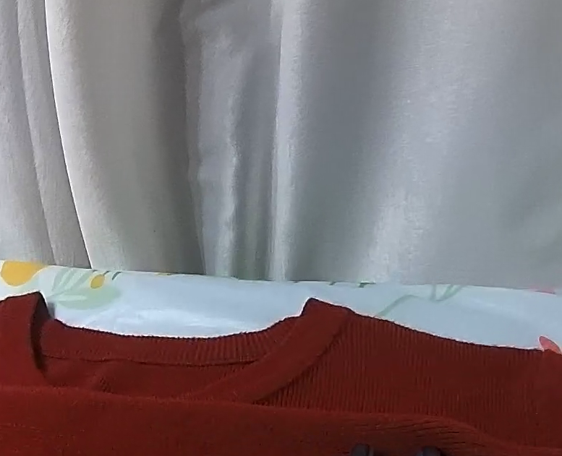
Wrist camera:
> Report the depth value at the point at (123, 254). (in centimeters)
36.0 centimeters
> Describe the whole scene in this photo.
A dark red knitted garment with a ribbed neckline lies on a pale surface printed with a colorful plant pattern. Behind it hangs a whitish-grey curtain with soft vertical folds. Small dark tips are partly visible at the bottom edge.
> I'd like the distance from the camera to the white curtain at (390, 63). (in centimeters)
29.2 centimeters
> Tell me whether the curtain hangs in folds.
Yes, it has vertical folds.
